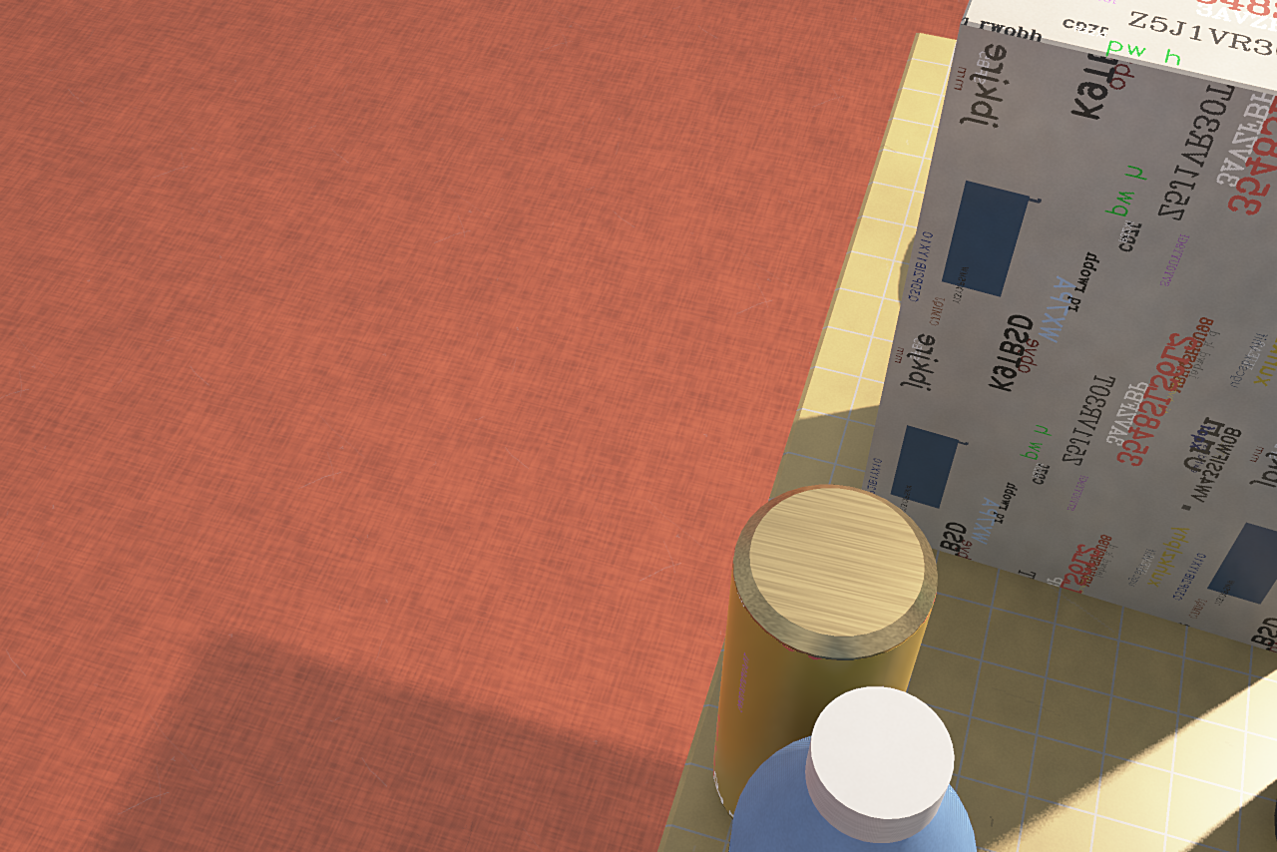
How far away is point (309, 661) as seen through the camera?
4.818ft

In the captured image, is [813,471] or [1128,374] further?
[813,471]

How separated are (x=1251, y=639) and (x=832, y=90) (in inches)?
61.83

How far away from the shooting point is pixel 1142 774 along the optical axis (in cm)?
48.9

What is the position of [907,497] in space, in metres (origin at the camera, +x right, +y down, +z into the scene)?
(0.095, 0.025, 0.523)

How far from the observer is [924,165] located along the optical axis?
0.666 metres

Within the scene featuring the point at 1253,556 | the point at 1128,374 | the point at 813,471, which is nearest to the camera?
the point at 1128,374

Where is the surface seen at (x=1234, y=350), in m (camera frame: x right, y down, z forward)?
(0.168, -0.021, 0.417)

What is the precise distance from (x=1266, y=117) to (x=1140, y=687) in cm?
22.4

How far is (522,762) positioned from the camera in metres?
1.404

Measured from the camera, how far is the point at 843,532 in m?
0.386

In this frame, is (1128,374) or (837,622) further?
(1128,374)

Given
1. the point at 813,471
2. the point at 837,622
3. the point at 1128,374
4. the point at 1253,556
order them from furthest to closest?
the point at 813,471, the point at 1253,556, the point at 1128,374, the point at 837,622

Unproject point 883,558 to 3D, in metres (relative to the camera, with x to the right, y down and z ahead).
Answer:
(0.063, 0.034, 0.382)

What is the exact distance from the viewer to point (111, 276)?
178.4cm

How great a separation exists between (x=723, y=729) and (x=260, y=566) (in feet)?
3.842

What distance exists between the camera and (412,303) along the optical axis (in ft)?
5.767

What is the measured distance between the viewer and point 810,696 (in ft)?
1.268

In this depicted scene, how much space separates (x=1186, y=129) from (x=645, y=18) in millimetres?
1794

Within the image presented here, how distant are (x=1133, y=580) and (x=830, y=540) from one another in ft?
0.584

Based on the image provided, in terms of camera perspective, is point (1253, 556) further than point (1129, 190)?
Yes

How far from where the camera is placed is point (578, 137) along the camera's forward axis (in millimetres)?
1936

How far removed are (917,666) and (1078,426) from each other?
0.105 m
